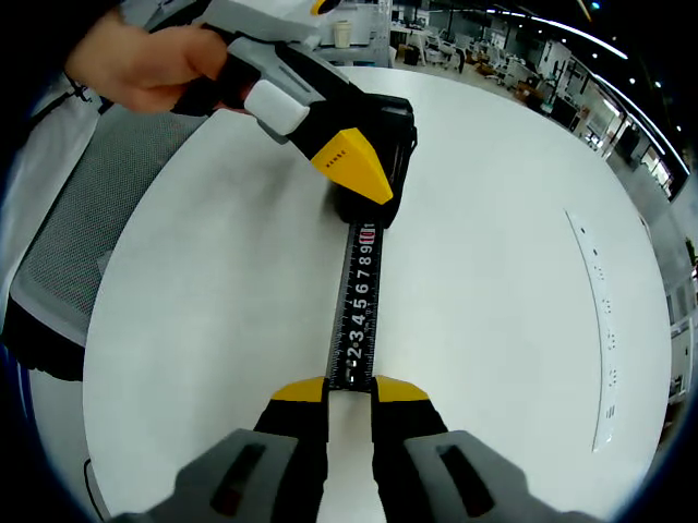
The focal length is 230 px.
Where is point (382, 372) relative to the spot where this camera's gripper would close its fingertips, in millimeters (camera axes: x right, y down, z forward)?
(14, 1, 4)

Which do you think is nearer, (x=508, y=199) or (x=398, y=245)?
(x=398, y=245)

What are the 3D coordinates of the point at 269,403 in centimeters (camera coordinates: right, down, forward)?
(-3.3, 5.4, 7.6)

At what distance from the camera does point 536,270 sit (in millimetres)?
161

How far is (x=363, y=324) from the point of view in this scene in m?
0.12

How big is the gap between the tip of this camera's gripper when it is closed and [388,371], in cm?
1.8

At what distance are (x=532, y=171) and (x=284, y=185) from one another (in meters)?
0.32

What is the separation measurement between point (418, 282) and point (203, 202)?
0.705 feet

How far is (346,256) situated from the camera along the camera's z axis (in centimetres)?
14.5

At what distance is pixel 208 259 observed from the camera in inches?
6.40

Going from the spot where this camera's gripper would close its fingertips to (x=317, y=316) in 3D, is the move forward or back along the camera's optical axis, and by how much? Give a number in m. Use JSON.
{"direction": "forward", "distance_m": 0.019}

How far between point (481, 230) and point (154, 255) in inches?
12.14

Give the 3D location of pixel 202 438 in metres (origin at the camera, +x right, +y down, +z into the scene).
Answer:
(-0.105, 0.118, 0.102)

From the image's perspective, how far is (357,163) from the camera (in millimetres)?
110

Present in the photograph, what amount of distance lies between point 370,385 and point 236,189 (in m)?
0.21

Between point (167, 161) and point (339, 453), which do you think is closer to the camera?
point (339, 453)

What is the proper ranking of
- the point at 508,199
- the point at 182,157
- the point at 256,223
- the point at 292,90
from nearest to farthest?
the point at 292,90
the point at 256,223
the point at 508,199
the point at 182,157

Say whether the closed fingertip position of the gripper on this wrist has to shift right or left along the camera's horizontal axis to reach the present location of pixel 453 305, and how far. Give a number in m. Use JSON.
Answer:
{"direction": "right", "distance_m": 0.065}

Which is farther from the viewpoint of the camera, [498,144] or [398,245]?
[498,144]

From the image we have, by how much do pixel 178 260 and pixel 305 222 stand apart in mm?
122

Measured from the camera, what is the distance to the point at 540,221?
187 millimetres

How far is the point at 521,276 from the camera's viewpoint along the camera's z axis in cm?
15.8

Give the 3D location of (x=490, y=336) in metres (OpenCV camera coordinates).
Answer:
(0.097, 0.048, 0.138)

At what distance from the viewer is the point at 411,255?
16.5cm

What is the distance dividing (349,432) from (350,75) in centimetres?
55.9

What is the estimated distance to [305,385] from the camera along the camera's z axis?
93 millimetres

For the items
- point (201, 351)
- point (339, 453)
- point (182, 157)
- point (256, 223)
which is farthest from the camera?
point (182, 157)
